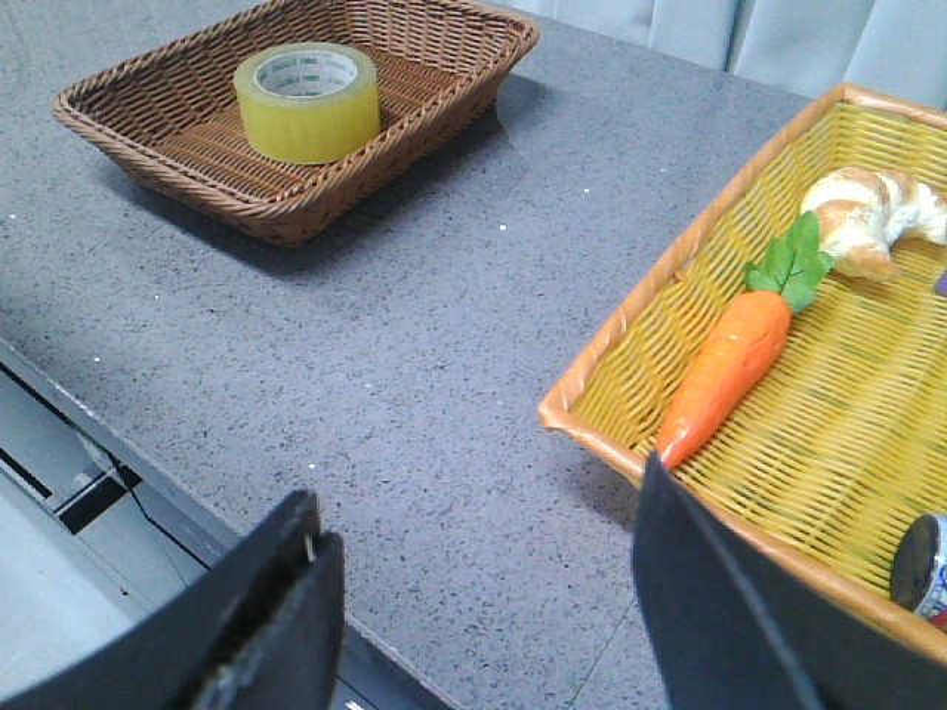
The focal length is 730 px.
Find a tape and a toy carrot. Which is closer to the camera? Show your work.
Tape: pixel (327, 95), depth: about 54.7 cm
Toy carrot: pixel (745, 343), depth: about 40.9 cm
Depths: 40.9 < 54.7
Closer: toy carrot
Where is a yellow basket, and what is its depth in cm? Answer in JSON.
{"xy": [826, 459], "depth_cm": 39.4}
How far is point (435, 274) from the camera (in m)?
0.510
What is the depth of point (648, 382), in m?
0.399
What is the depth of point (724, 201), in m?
0.466
